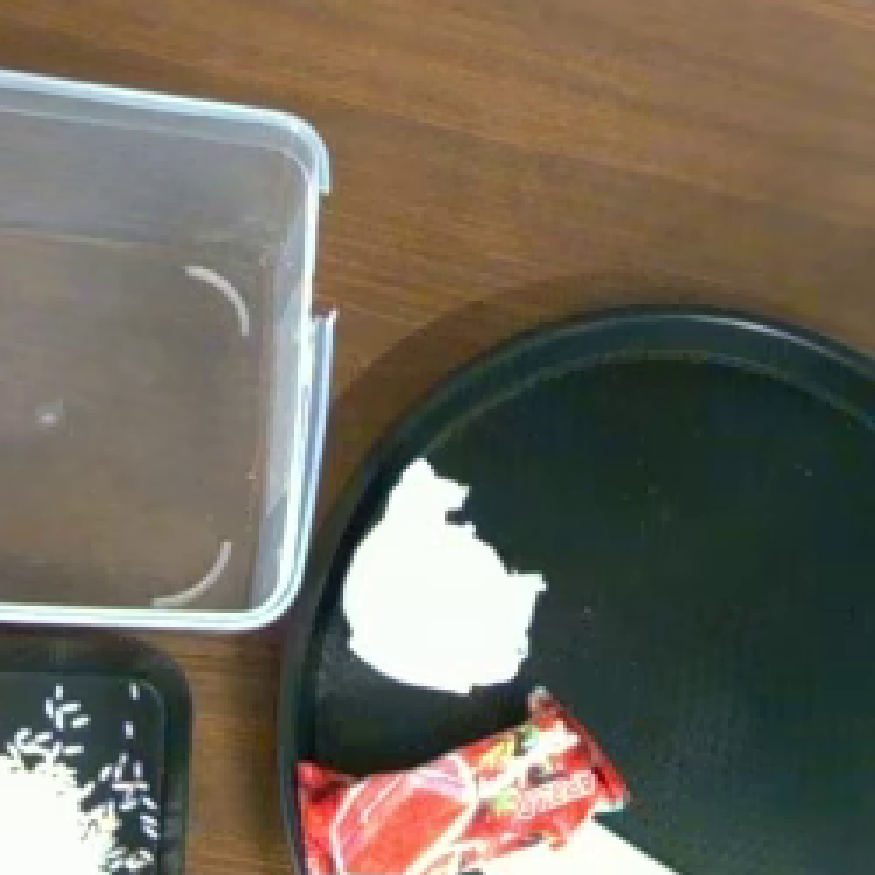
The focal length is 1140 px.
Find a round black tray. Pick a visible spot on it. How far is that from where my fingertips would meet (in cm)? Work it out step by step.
Where the fingertips would meet: pixel (427, 855), depth: about 9.5 cm
Round black tray: pixel (813, 645), depth: about 50.1 cm
Ahead = object depth - fingertip depth = 50.1 - 9.5 = 40.6 cm
Right of the fingertips: about 16.6 cm
Down from the fingertips: about 5.1 cm
Distance = sqrt(ahead^2 + right^2 + down^2) = sqrt(40.6^2 + 16.6^2 + 5.1^2) = 44.2 cm
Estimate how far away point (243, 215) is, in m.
0.463
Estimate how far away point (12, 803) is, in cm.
41.4
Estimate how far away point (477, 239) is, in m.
0.528
